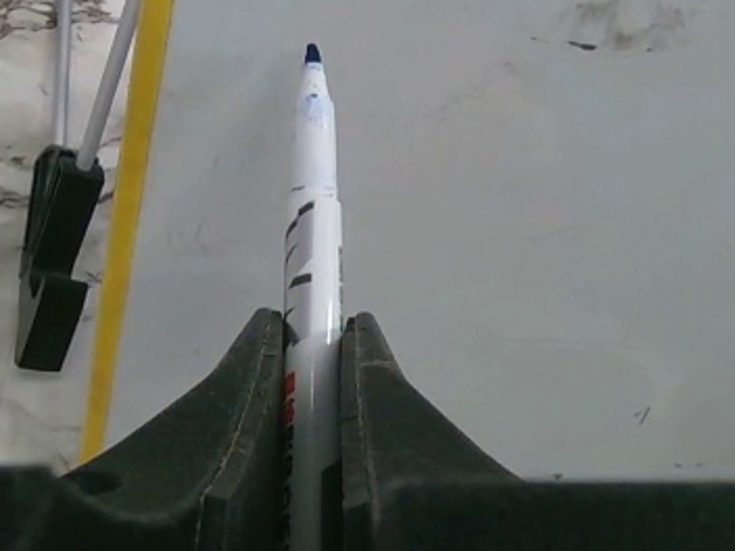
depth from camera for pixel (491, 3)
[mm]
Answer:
~171 mm.
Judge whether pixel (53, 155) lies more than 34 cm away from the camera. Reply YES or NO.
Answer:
NO.
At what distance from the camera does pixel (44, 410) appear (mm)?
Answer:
~259 mm.
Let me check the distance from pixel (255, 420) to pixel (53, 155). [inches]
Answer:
~7.7 in.
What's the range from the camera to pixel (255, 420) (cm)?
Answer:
~9.8 cm.
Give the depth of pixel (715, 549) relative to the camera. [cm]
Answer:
~3.4 cm.
